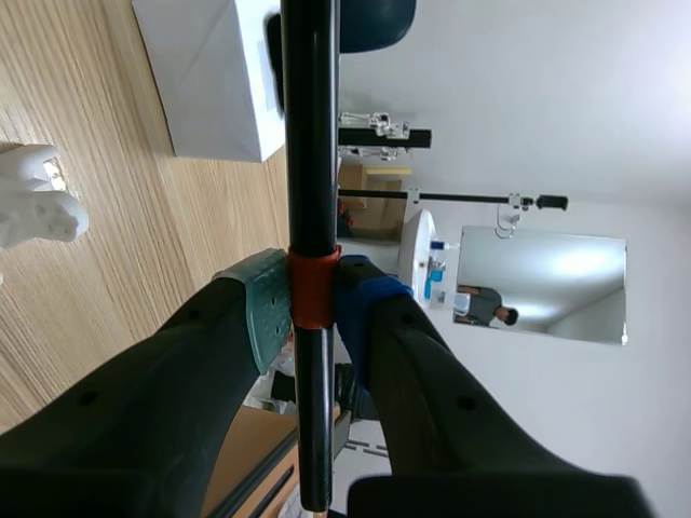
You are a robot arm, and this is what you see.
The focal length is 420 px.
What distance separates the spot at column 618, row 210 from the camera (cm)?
240.3
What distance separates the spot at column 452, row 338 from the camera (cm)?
241.4
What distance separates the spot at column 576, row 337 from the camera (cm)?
226.9
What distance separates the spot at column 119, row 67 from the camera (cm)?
27.9
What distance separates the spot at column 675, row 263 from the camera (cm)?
225.7
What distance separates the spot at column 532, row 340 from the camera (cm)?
231.5
